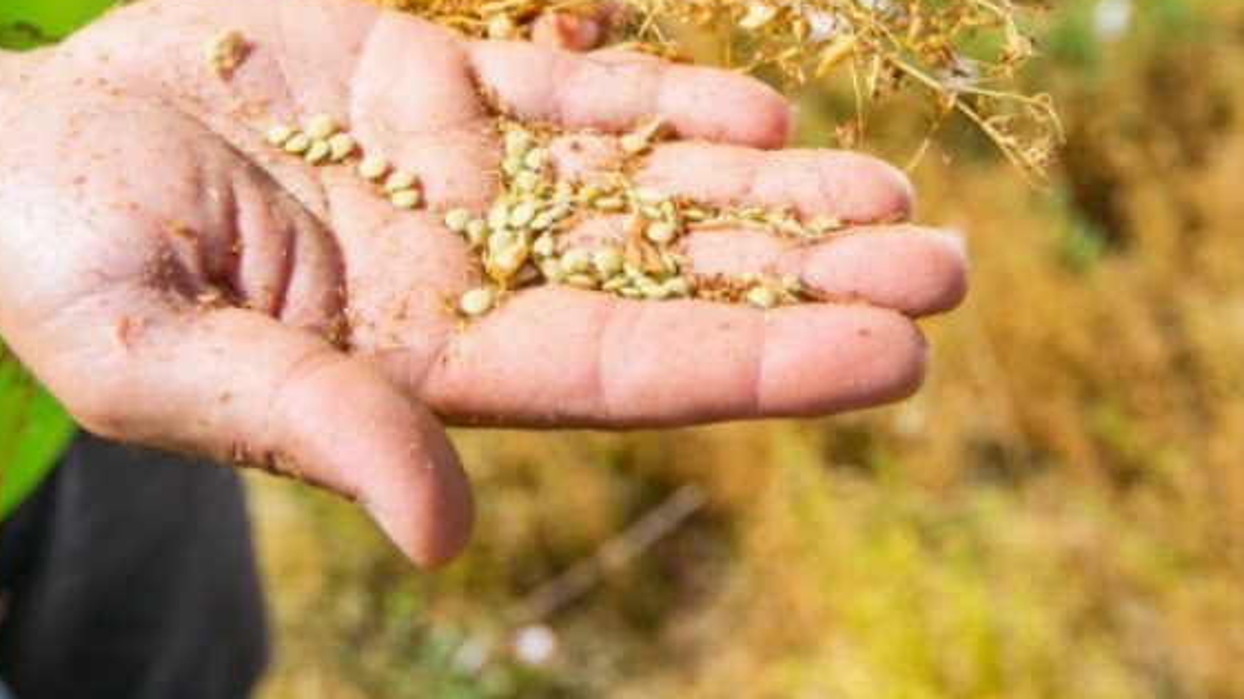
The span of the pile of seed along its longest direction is 10.3 centimetres.
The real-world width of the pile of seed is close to 2.9 centimetres.
